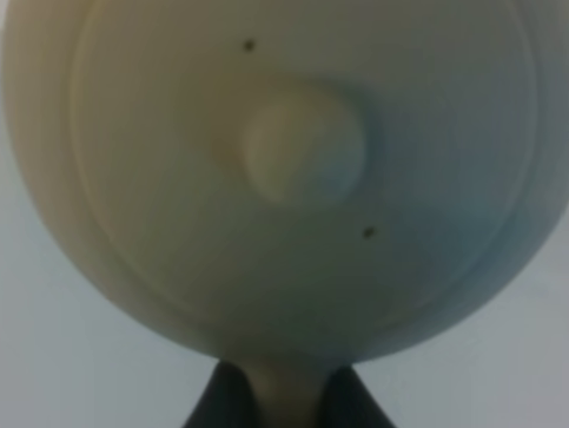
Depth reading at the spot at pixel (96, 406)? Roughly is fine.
35 centimeters.
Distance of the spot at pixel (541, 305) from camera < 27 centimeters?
No.
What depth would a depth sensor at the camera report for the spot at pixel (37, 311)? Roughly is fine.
33 centimeters.
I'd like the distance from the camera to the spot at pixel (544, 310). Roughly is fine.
36 centimeters.
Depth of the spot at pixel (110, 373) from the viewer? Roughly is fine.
35 centimeters.
